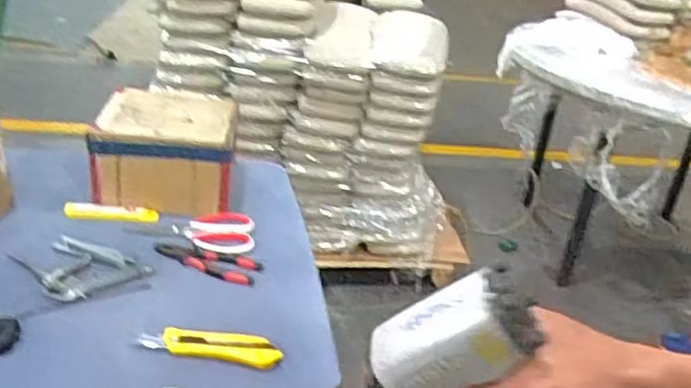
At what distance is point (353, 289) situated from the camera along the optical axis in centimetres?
224.1

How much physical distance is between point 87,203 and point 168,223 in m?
0.126

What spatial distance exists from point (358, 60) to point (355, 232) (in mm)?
568

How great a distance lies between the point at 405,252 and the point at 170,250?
1358mm

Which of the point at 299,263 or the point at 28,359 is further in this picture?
the point at 299,263

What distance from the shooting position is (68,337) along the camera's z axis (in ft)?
2.548

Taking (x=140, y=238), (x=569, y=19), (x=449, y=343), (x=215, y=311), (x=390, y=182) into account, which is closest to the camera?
(x=449, y=343)

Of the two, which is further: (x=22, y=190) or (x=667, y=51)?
(x=667, y=51)

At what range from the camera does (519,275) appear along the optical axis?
97.31 inches

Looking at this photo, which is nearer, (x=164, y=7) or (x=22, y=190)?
(x=22, y=190)

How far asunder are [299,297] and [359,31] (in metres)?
1.296

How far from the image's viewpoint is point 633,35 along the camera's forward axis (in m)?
2.230

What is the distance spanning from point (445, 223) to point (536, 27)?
788 millimetres

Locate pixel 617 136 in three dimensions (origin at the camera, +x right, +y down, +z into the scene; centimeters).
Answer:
(85.4, -18.0, 204.9)

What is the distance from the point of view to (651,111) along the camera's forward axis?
187.4 cm

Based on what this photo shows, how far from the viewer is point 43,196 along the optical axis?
3.379ft

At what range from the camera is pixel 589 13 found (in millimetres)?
2277

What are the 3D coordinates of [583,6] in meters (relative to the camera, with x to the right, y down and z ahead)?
(0.862, -0.678, 2.359)

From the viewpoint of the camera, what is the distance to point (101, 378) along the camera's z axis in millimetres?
738

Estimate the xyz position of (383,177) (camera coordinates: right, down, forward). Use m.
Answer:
(0.121, -0.053, 2.072)

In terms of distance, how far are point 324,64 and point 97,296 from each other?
47.68 inches

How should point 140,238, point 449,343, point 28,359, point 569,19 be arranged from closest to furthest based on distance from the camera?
point 449,343 < point 28,359 < point 140,238 < point 569,19

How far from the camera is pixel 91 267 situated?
0.887m
